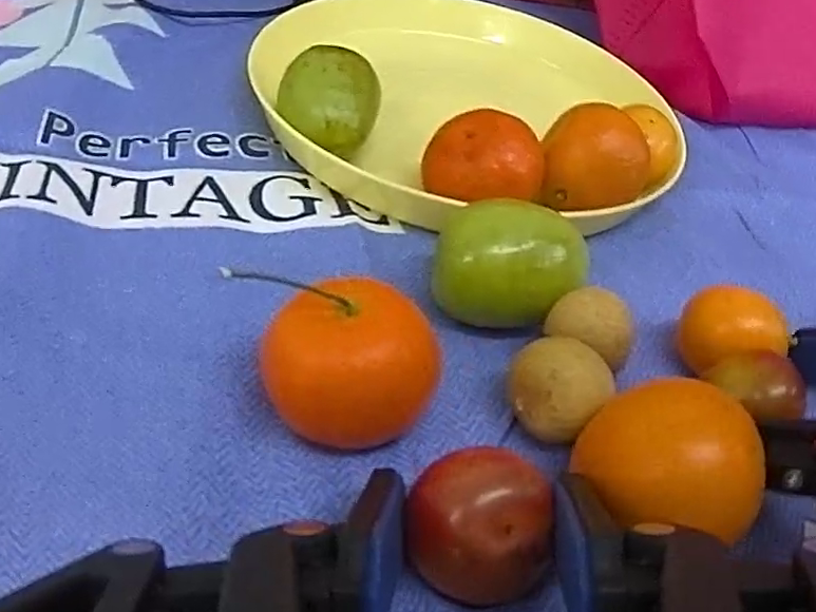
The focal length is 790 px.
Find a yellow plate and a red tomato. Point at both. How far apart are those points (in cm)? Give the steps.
Yellow plate: at (446, 54), depth ≈ 37.0 cm
Red tomato: at (480, 511), depth ≈ 13.9 cm
Offset across the image ≈ 15.9 cm
Depth offset = 37.0 − 13.9 = 23.1 cm
Distance = √(offset across the image² + depth offset²) = √(15.9² + 23.1²) = 28.0 cm
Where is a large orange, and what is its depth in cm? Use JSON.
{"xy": [674, 454], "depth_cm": 15.5}
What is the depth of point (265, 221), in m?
0.246
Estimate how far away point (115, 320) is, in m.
0.193
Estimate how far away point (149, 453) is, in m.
0.164
